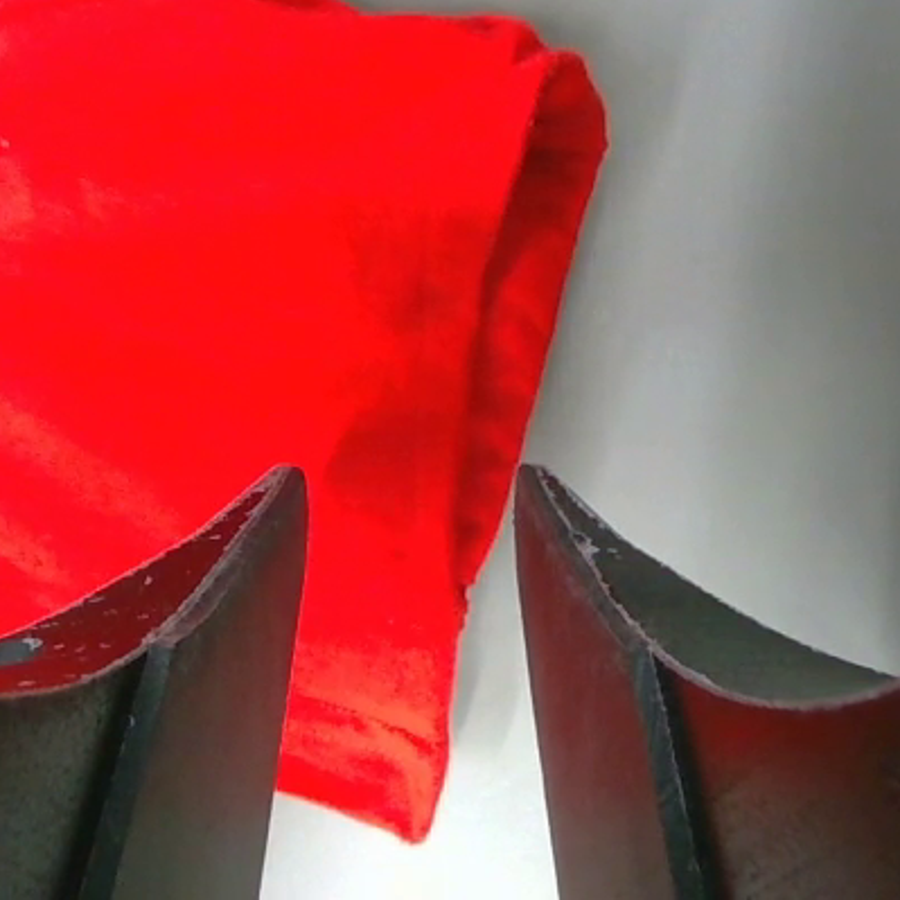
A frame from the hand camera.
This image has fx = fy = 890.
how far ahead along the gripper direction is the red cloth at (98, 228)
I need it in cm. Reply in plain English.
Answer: 2.9cm ahead.
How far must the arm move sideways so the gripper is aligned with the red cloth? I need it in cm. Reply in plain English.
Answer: Something like 5.0cm left.
